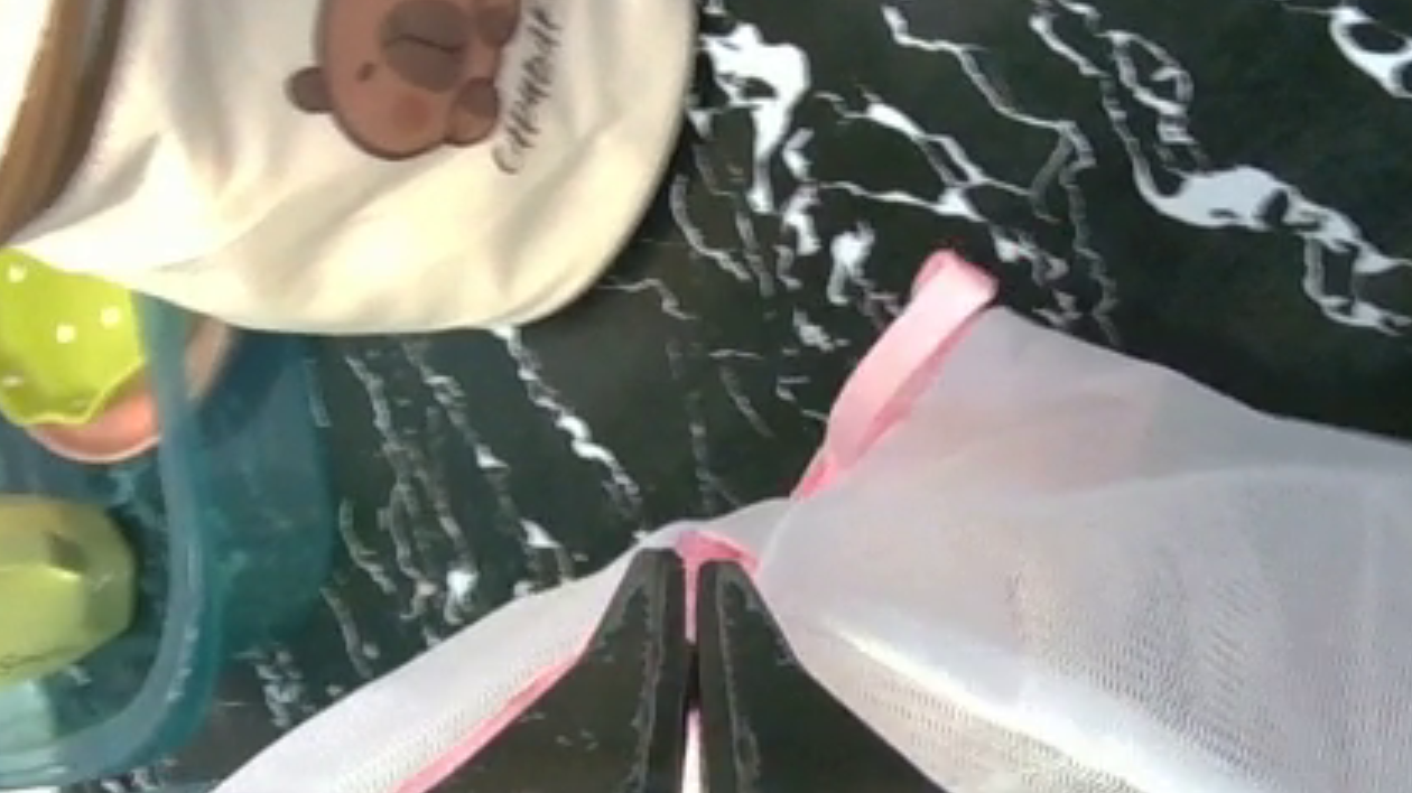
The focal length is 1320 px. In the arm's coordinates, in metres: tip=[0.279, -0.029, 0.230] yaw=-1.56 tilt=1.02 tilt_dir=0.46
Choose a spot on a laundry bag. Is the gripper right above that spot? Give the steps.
Laundry bag: pixel (280, 11)
Going straight down, the gripper lands at: (1201, 491)
Gap right in the image: about -0.179 m
Gap up in the image: about 0.117 m
Image right, in the arm's axes = (cos(yaw), sin(yaw)) = (cos(-1.56), sin(-1.56)) = (0.011, -1.000)
Image up, in the arm's axes = (-sin(yaw), cos(yaw)) = (1.000, 0.011)
Move = gap right * image right + gap up * image up = -0.179 * (0.011, -1.000) + 0.117 * (1.000, 0.011) = (0.115, 0.180) m
Target = tip + move = (0.279, -0.029) + (0.115, 0.180) = (0.394, 0.151) m
Length of the move = sqrt(0.115^2 + 0.180^2) = 0.214 m
Lined up (within 0.02 m)? 0.214 >= 0.02, so no
